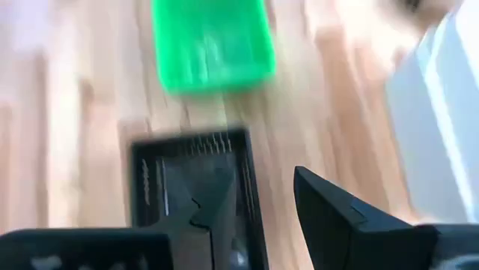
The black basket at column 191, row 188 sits 18.0 cm from the gripper's fingertips.
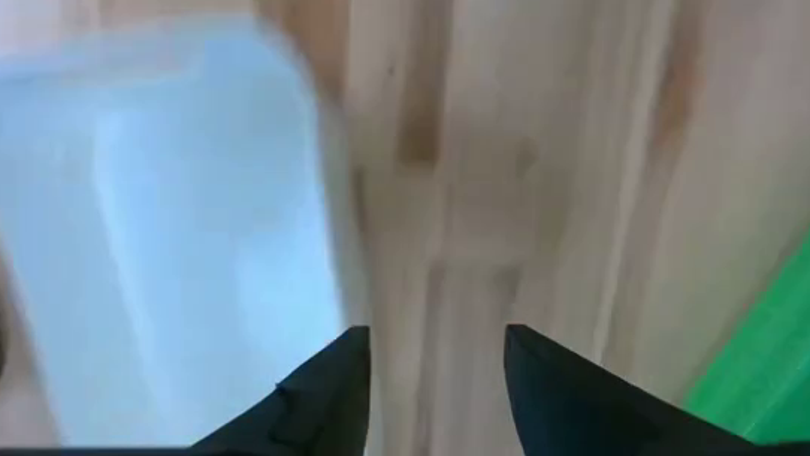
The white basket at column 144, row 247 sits 19.8 cm from the gripper's fingertips.
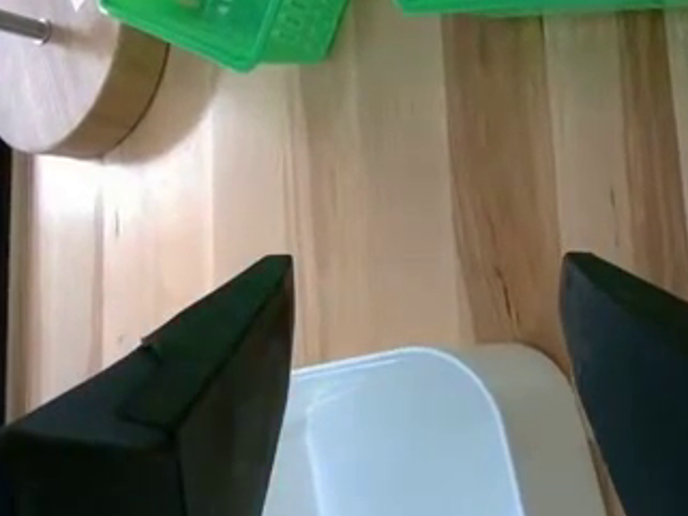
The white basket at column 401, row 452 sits 20.6 cm from the gripper's fingertips.
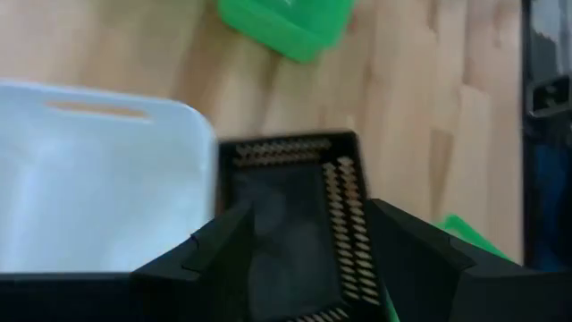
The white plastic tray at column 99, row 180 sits 19.6 cm from the gripper's fingertips.
